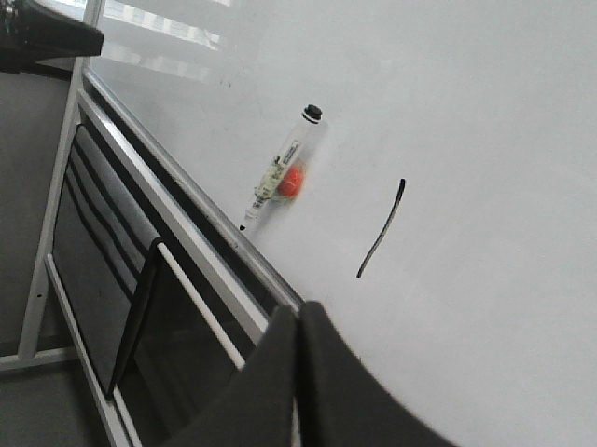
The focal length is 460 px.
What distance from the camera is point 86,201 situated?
783 millimetres

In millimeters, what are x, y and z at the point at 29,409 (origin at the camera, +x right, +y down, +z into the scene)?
(-676, 485, 1140)

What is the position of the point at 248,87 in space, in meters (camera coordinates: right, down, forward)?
(-0.053, -0.125, 0.452)

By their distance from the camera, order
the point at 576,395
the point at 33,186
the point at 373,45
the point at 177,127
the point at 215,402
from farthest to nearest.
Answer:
the point at 33,186
the point at 177,127
the point at 373,45
the point at 576,395
the point at 215,402

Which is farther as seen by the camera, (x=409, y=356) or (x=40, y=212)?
(x=40, y=212)

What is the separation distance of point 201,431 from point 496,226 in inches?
9.33

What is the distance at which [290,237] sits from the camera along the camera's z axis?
397mm

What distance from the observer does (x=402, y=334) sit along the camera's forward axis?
30.9 cm

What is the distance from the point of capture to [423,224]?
299mm

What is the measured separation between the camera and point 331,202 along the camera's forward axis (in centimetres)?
36.2

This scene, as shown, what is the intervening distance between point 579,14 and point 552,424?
0.694ft

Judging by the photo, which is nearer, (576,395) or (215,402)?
(215,402)

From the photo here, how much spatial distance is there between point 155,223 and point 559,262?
507 millimetres

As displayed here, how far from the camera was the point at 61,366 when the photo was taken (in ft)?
4.123

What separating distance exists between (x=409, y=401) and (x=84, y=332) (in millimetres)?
674

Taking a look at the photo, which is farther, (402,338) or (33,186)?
(33,186)

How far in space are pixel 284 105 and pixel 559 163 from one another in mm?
236

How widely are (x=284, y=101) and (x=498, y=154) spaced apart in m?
0.206

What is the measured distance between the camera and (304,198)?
0.385 meters

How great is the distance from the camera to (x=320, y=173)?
0.372 metres

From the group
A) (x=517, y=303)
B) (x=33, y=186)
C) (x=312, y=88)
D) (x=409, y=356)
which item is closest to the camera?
(x=517, y=303)

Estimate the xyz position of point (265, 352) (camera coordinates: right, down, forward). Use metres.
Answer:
(-0.007, 0.026, 0.087)

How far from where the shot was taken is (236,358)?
46.0 centimetres
